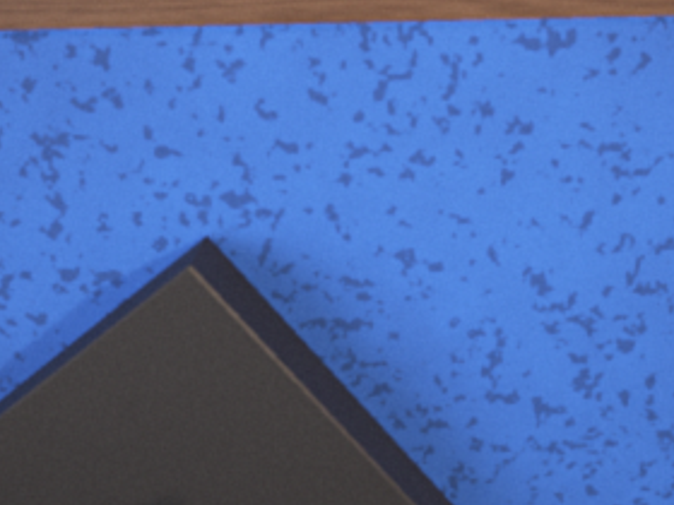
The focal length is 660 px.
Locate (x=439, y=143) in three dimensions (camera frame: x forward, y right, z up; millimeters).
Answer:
(194, 30, 32)

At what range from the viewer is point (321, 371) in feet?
0.69

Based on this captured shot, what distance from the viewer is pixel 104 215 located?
0.657 ft

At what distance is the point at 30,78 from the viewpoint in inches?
7.34

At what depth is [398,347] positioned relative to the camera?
21.6 centimetres

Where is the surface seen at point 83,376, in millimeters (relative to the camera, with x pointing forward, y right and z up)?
(188, -72, -35)

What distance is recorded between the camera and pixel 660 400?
22.4 cm

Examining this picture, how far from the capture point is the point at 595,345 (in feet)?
0.71

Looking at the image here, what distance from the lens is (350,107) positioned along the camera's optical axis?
190 mm

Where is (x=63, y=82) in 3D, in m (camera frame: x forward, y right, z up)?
(0.187, -0.078, 0.048)

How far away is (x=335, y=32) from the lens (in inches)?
7.20

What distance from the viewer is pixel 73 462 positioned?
0.648 ft
